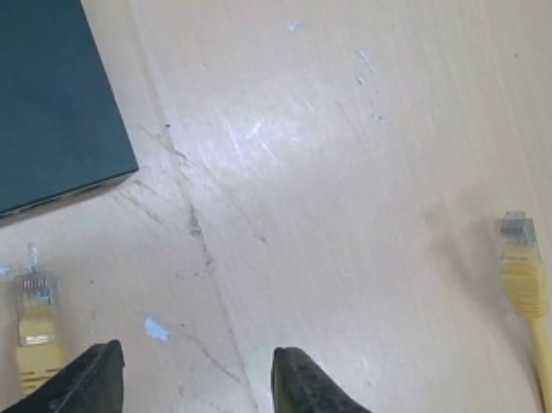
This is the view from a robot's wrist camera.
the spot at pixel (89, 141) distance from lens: 19 cm
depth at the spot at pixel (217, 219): 22 cm
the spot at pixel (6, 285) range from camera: 20 cm
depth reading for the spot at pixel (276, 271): 23 cm
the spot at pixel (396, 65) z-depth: 26 cm
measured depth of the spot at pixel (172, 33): 23 cm
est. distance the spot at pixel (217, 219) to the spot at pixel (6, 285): 7 cm
